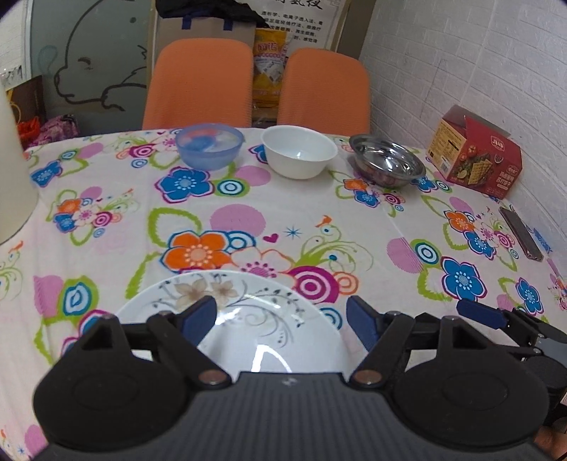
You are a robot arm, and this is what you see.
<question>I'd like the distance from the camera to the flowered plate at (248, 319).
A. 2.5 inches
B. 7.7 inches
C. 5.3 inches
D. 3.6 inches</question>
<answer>B</answer>
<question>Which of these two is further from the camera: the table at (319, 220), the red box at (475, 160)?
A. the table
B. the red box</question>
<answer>B</answer>
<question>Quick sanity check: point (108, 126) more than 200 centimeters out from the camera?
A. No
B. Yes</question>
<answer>A</answer>
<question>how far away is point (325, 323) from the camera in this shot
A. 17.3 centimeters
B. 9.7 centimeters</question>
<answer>A</answer>
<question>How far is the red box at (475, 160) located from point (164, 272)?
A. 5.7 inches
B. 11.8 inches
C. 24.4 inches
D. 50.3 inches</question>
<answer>C</answer>
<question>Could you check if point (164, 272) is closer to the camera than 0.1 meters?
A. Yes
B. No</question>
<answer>B</answer>
